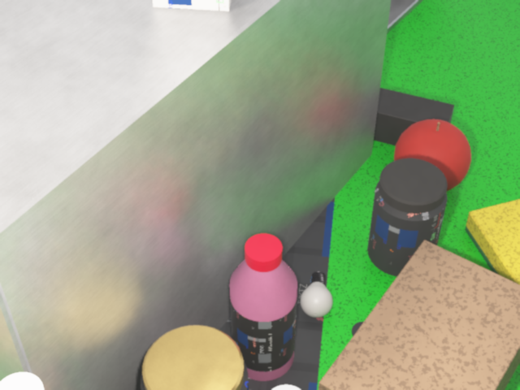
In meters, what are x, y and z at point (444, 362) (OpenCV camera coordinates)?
(0.151, 0.137, 0.692)

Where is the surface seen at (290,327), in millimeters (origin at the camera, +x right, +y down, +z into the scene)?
(26, 114, 729)

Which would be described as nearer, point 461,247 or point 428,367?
point 428,367

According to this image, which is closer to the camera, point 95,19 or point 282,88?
point 95,19

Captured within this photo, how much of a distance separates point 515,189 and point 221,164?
41.3 centimetres

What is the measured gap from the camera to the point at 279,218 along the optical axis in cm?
82.0

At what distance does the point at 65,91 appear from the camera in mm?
564

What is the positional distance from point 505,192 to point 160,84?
1.650ft

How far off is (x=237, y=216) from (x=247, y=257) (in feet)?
0.223

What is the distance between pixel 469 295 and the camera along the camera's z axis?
0.740 m

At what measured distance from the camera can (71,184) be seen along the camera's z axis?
51.3cm

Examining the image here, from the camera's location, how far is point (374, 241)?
32.92 inches

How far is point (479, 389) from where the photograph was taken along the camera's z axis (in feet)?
2.213

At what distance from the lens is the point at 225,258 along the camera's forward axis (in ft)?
2.462

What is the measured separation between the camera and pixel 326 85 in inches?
30.77

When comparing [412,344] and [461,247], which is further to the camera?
[461,247]

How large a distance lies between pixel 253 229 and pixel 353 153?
0.197 m
